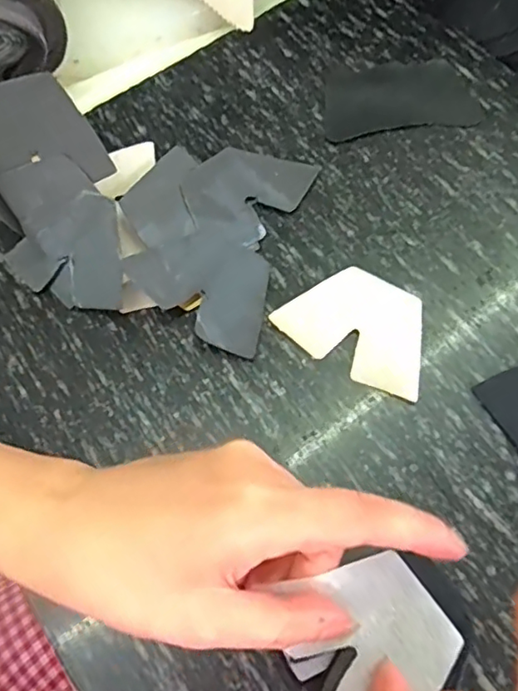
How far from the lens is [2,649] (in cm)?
35.2

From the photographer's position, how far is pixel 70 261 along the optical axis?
306 millimetres

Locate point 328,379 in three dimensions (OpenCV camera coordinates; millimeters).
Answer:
(36, 17, 289)

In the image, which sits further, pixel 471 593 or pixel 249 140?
pixel 249 140

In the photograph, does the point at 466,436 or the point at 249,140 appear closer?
the point at 466,436

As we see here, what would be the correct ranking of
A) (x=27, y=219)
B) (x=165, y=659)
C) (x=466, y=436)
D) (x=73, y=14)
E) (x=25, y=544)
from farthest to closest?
1. (x=73, y=14)
2. (x=27, y=219)
3. (x=466, y=436)
4. (x=165, y=659)
5. (x=25, y=544)

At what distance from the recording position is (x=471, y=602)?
0.248 meters

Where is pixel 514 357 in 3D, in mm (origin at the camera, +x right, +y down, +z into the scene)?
(131, 6, 289)

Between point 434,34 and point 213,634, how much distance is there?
384mm

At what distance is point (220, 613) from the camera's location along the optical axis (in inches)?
7.45

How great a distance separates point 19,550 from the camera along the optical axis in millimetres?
197

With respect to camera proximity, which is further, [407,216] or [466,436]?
[407,216]

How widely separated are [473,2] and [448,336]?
0.241 m

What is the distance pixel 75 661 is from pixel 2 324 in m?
0.172

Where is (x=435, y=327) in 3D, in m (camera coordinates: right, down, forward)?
(0.092, -0.010, 0.296)

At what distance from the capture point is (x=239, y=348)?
0.294 metres

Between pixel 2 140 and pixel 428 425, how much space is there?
26.5 centimetres

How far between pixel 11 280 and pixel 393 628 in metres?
0.261

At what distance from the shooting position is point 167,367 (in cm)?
29.6

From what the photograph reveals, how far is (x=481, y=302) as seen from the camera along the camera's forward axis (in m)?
0.302

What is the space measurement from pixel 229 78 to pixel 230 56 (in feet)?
0.063

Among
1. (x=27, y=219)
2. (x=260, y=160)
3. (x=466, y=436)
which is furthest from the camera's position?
(x=260, y=160)

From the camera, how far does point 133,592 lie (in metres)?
0.187
